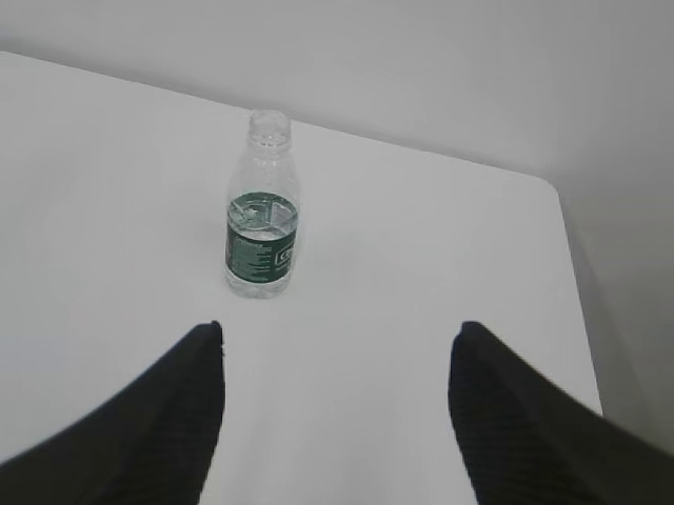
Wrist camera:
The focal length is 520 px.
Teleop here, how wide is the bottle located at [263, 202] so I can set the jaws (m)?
The width of the bottle located at [263, 202] is 0.056 meters.
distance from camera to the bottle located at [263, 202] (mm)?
The depth of the bottle located at [263, 202] is 395 millimeters.
